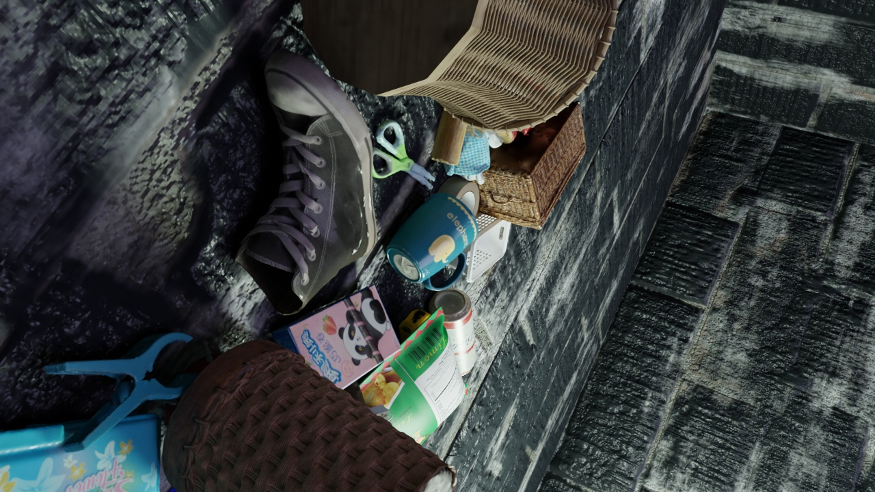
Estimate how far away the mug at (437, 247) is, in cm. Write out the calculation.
Edges: (464, 203), (406, 279)
Real size ≈ 12.4 cm
Size in the image = sqrt((464 - 406)^2 + (279 - 203)^2) = 96 px
Focal length ≈ 630 px
Depth = focal length * real size / size in the image = 630 * 12.4 / 96 = 81.4 cm
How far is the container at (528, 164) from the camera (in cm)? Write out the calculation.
Edges: (579, 102), (510, 222)
Real size ≈ 21.7 cm
Size in the image = sqrt((579 - 510)^2 + (222 - 102)^2) = 138 px
Depth = focal length * real size / size in the image = 630 * 21.7 / 138 = 99.1 cm
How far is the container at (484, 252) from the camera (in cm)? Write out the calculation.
Edges: (491, 216), (469, 283)
Real size ≈ 11.3 cm
Size in the image = sqrt((491 - 469)^2 + (283 - 216)^2) = 71 px
Depth = focal length * real size / size in the image = 630 * 11.3 / 71 = 100.3 cm
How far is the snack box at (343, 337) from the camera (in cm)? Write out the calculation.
Edges: (274, 341), (378, 292)
Real size ≈ 13.0 cm
Size in the image = sqrt((378 - 274)^2 + (341 - 292)^2) = 115 px
Depth = focal length * real size / size in the image = 630 * 13.0 / 115 = 71.2 cm
